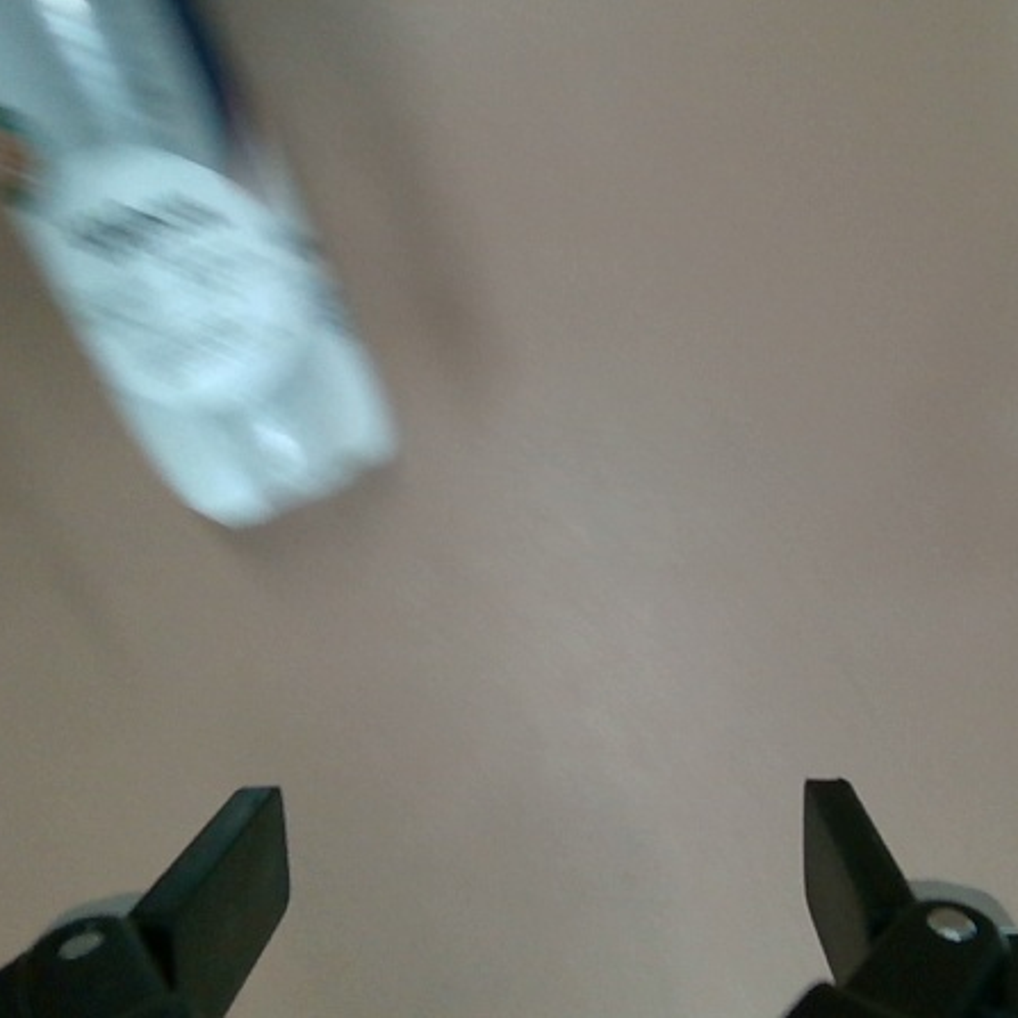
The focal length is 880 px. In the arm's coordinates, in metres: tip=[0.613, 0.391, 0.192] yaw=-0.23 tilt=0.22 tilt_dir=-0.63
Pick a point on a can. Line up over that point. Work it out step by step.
Can: at (156, 244)
Where the gripper would land: (473, 533)
Gap right in the image ≈ -0.092 m
Gap up in the image ≈ 0.108 m
Image right, in the arm's axes = (cos(yaw), sin(yaw)) = (cos(-0.23), sin(-0.23)) = (0.974, -0.228)
Image up, in the arm's axes = (-sin(yaw), cos(yaw)) = (0.228, 0.974)
Move = gap right × image right + gap up × image up = -0.092 × (0.974, -0.228) + 0.108 × (0.228, 0.974) = (-0.065, 0.126) m
New position = tip + move = (0.613, 0.391) + (-0.065, 0.126) = (0.548, 0.517) m
Length of the move = √((-0.065)² + 0.126²) = 0.142 m
Lined up before the move (within 0.02 m)? 0.142 ≥ 0.02, so no
